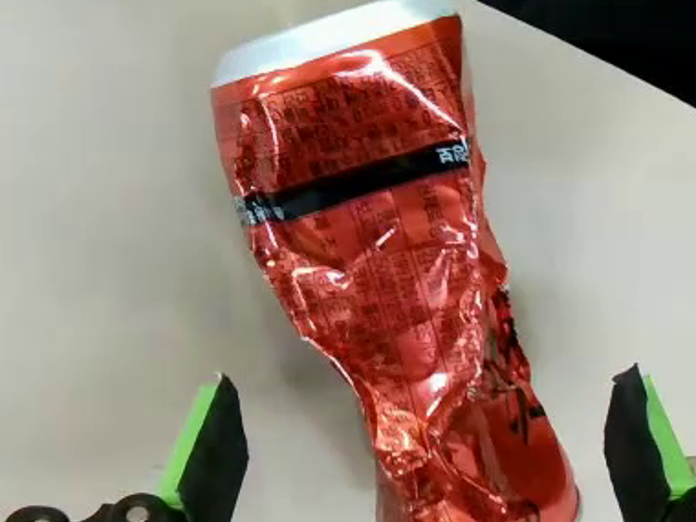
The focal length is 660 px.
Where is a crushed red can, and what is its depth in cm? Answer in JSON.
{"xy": [352, 163], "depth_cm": 11.5}
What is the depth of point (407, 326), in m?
0.123
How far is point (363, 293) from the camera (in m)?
0.122
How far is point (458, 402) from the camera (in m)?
0.126
